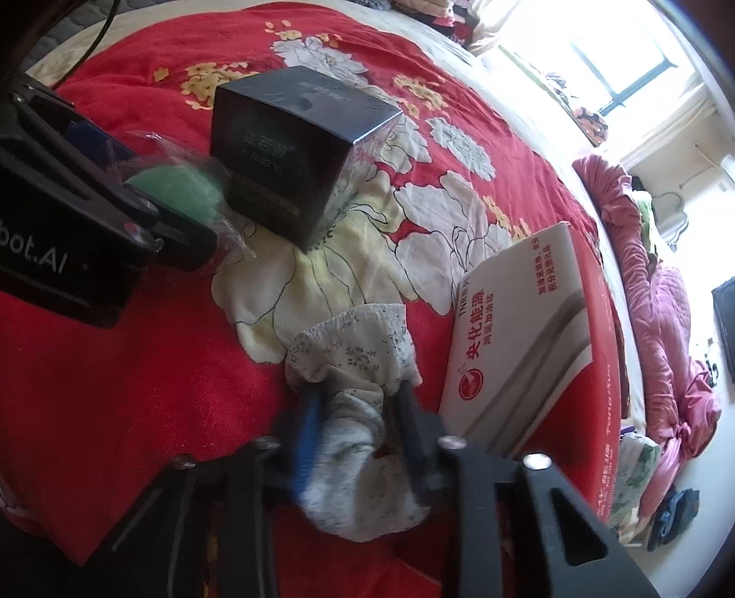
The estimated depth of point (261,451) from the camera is 71 millimeters.
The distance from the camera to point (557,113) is 1664 millimeters.
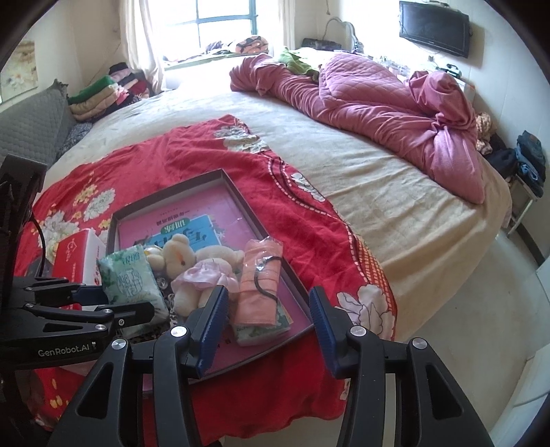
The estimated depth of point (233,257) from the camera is 233 millimeters.
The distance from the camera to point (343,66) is 645 millimeters.
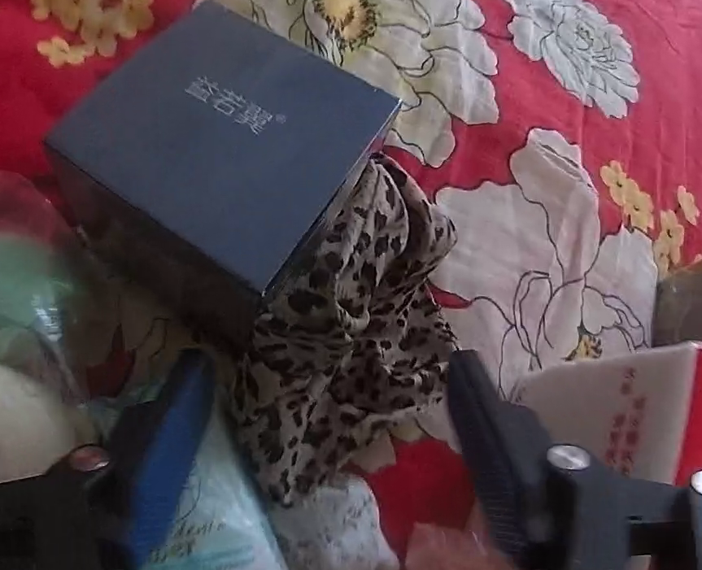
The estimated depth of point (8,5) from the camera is 173 millimeters.
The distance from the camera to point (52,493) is 66 millimeters.
